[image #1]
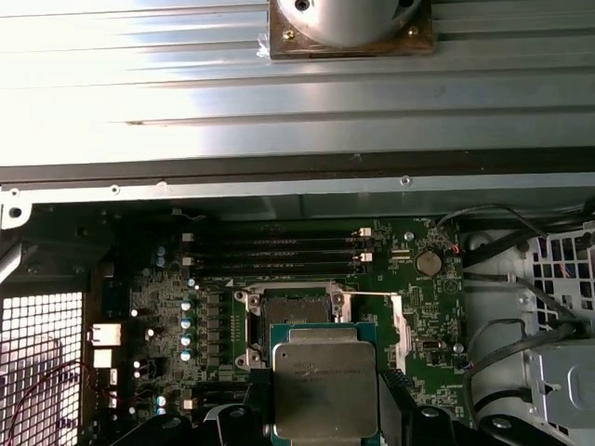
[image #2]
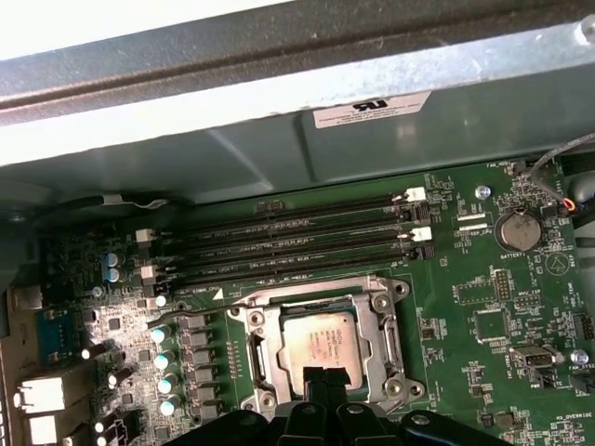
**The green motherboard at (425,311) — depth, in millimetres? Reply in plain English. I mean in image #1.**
Estimated at 308 mm.

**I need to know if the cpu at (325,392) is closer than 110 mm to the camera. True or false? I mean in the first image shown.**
false

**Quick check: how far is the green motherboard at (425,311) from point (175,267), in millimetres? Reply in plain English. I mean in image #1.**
It comes to 217 mm.

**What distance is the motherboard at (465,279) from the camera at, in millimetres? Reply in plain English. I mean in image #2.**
It's 201 mm away.

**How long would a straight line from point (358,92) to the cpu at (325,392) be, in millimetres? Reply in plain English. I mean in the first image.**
Around 285 mm.

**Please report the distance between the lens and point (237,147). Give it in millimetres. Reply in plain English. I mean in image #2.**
The camera is 116 mm from point (237,147).

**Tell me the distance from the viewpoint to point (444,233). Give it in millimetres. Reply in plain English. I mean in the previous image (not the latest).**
Roughly 314 mm from the viewpoint.

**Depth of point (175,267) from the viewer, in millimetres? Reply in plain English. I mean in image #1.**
320 mm, roughly.

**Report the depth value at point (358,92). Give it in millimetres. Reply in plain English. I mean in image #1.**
About 348 mm.

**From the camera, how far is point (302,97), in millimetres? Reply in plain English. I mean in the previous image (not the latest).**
About 350 mm.

